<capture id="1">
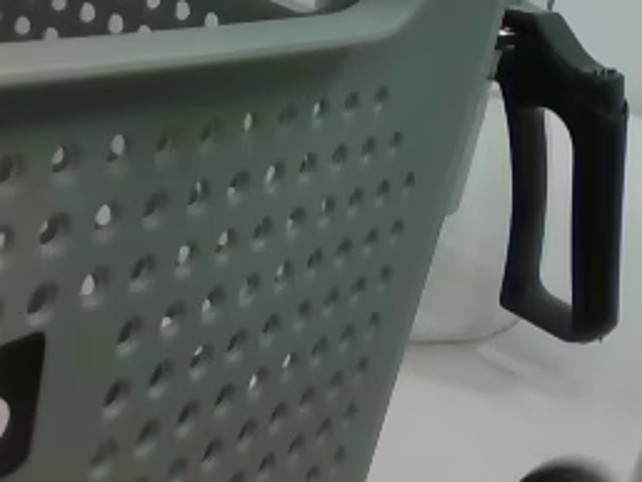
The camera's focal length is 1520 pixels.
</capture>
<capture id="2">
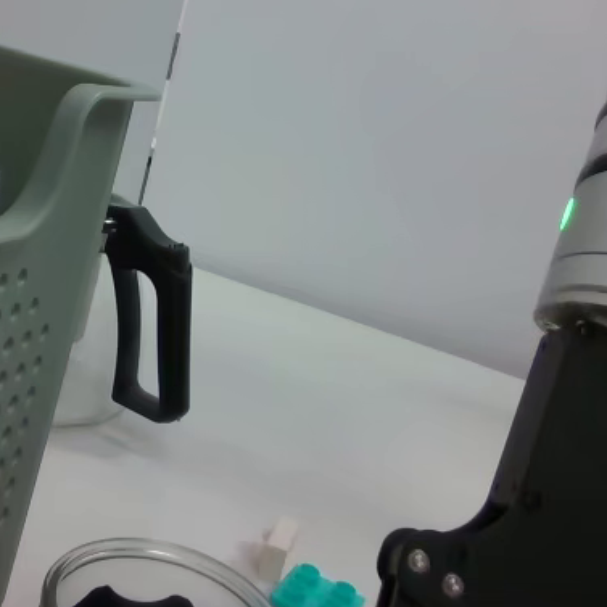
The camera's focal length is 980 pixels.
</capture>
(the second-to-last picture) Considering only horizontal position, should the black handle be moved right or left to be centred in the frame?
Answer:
Left
